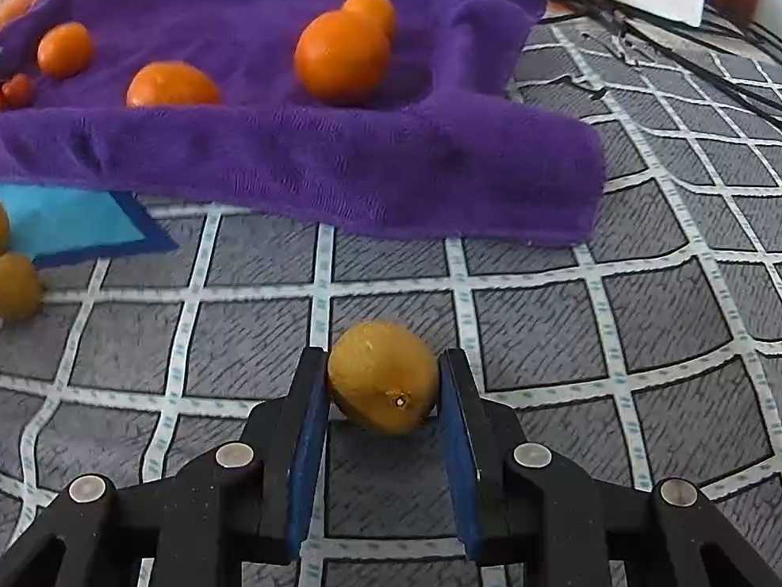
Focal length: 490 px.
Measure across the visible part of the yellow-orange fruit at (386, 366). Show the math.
Actual size ≈ 2.5 cm
Edges: (366, 427), (400, 324)
Size in pixels = √((400 - 366)² + (427 - 324)²) = 108 px
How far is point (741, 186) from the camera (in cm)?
17.3
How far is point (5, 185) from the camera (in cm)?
19.2
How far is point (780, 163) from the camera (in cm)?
18.4
